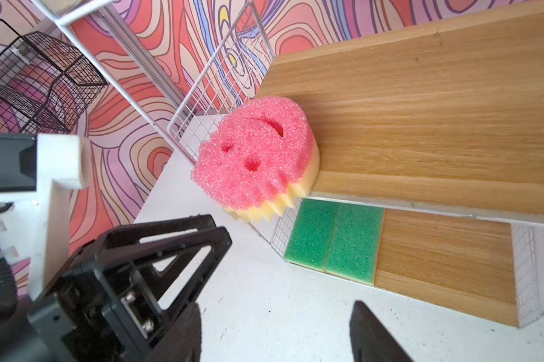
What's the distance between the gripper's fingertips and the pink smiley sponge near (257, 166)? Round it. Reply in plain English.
Distance from the claw tips to the pink smiley sponge near (257, 166) is estimated at 0.13 m.
